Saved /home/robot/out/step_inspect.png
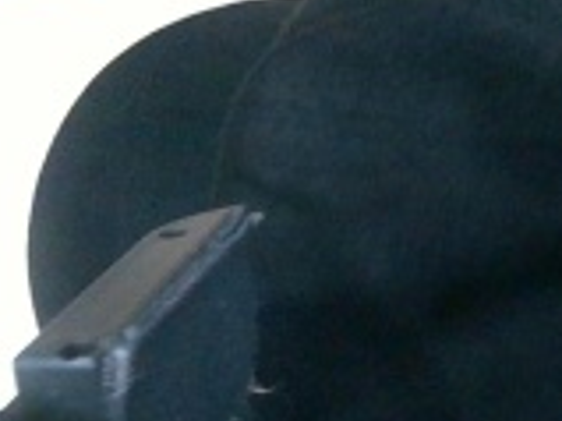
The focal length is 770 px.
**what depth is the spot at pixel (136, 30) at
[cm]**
Approximately 25.2 centimetres

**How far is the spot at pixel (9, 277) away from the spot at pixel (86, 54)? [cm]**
Approximately 6.9 centimetres

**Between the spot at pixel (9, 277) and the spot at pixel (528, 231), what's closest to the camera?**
The spot at pixel (528, 231)

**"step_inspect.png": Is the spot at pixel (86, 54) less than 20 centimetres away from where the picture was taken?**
No

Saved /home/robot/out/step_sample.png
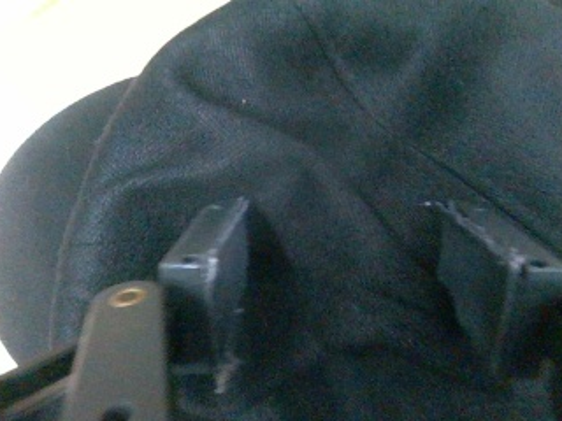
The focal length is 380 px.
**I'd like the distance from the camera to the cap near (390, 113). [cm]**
Approximately 13.5 centimetres

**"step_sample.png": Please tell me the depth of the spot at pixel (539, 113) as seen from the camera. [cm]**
Approximately 13.4 centimetres

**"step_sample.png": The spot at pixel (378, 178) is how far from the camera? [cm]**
Approximately 12.8 centimetres

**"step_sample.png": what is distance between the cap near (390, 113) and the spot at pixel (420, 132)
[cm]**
Approximately 1.3 centimetres

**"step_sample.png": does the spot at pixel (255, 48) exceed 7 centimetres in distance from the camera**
Yes

